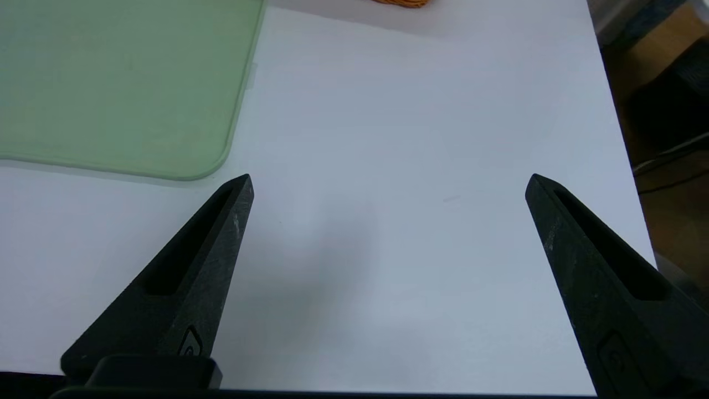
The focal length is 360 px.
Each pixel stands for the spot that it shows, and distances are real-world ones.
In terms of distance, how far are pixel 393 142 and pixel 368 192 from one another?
0.192ft

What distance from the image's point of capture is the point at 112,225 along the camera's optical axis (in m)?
0.271

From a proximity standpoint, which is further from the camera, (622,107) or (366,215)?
(622,107)

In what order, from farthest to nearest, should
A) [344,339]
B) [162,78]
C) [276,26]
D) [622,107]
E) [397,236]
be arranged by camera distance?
[622,107] → [276,26] → [162,78] → [397,236] → [344,339]

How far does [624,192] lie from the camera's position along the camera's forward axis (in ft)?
1.183

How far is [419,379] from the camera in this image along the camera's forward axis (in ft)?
0.861

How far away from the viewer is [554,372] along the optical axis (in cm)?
27.9

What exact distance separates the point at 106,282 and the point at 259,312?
111 millimetres

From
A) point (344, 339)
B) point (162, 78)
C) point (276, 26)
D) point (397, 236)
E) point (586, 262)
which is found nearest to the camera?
point (586, 262)

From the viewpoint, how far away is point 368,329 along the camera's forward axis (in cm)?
27.0

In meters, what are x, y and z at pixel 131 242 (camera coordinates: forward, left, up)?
(0.268, 0.169, -0.030)

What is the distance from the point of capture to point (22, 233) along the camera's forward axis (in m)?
0.259

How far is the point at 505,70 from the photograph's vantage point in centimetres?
40.1

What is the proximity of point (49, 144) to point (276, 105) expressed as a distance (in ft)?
0.603

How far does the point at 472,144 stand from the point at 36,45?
16.09 inches

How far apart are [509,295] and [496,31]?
0.310 m

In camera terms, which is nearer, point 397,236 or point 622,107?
point 397,236

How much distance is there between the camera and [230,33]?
357mm

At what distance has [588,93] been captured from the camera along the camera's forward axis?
40.9cm

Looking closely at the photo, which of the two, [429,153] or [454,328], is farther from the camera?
[429,153]

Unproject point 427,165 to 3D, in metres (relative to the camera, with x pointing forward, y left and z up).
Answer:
(0.336, -0.066, 0.034)

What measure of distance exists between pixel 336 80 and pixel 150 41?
179 mm

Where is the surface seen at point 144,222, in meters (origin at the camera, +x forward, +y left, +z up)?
(0.275, 0.164, -0.016)
